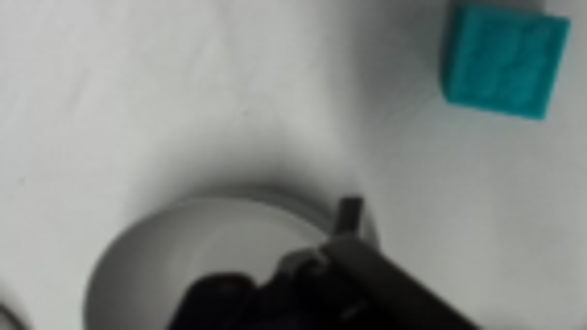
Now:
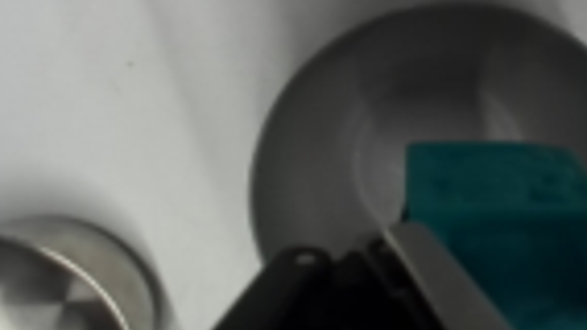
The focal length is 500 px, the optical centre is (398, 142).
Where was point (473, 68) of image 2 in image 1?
hidden
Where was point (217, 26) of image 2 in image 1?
[91, 161]
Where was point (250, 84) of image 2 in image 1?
[115, 205]
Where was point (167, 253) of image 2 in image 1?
[44, 322]
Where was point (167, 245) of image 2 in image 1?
[44, 316]
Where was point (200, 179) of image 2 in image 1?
[73, 270]
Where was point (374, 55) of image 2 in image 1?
[201, 206]
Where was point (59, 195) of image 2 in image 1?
out of view
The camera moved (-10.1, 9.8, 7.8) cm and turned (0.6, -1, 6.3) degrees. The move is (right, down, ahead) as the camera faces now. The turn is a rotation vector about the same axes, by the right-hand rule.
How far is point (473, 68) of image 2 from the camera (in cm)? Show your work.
Match in image 1: hidden, so can't triangulate
Depth ≈ 25.5 cm
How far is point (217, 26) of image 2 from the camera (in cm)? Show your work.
Match in image 1: (91, 161)
Lens distortion: small
With the camera's turn undone = (91, 161) rotated by (-0.6, 1, -6.3) degrees = (107, 199)
Shift in y = 199 − 26 = 173 px
Pixels from centre = 199 − 142 = 57 px
Depth = (focal length × move down − pixels from centre × move ahead) ÷ shift = (500 × 9.8 − 57 × 7.8) ÷ 173 = (4900 − 444.6) ÷ 173 = 4455.4 ÷ 173 = 25.8 cm
